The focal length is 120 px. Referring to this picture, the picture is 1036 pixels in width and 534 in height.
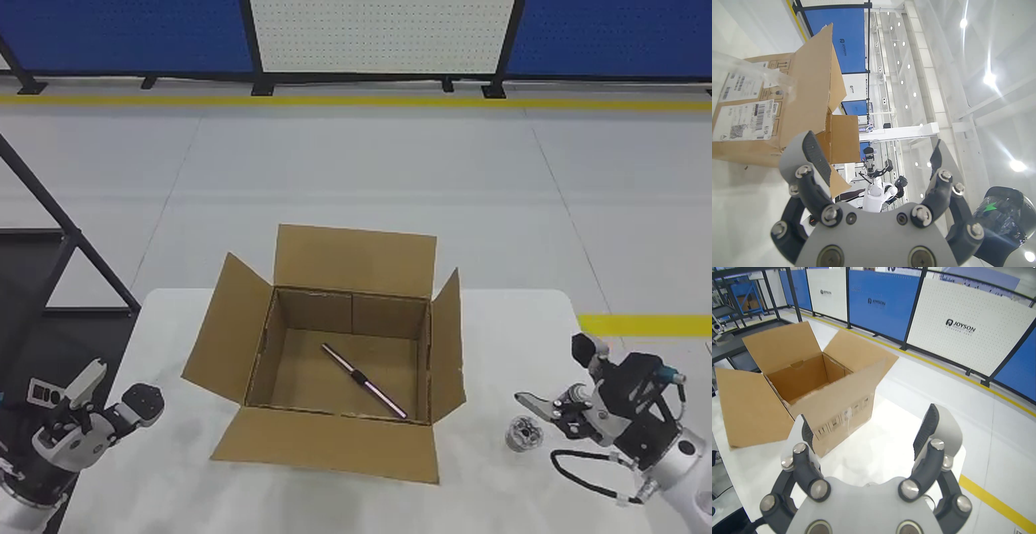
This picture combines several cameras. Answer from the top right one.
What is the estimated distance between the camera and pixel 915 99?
586.2 cm

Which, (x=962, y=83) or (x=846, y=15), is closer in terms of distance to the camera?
(x=846, y=15)

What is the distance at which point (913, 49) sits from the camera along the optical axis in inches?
223.47

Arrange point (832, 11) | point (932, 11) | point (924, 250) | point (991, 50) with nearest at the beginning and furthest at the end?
point (924, 250) → point (832, 11) → point (991, 50) → point (932, 11)

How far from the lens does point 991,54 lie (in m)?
2.993

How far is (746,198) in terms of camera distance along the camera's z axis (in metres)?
0.279

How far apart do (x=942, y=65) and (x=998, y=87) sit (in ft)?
7.533

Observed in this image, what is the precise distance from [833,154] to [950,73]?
17.681ft

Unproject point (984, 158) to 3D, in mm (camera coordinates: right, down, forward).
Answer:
(3490, 820, 3760)

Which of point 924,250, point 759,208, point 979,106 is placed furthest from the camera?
point 979,106

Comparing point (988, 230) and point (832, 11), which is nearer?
point (988, 230)

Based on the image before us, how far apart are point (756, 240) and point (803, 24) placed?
2800 millimetres

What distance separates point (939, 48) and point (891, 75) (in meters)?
2.828

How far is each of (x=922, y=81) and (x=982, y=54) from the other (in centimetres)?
244.7

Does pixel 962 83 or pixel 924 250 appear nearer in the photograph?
pixel 924 250

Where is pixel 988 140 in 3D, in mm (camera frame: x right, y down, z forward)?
(3450, 233, 3602)

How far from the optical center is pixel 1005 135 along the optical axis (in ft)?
10.232

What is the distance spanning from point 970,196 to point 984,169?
3.996ft

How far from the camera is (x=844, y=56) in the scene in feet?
8.474

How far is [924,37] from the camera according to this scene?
5.176 m

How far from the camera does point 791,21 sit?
1.540 meters

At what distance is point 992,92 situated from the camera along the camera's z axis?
323.5 cm

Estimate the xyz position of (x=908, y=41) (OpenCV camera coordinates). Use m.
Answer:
(1.515, -4.607, 5.851)
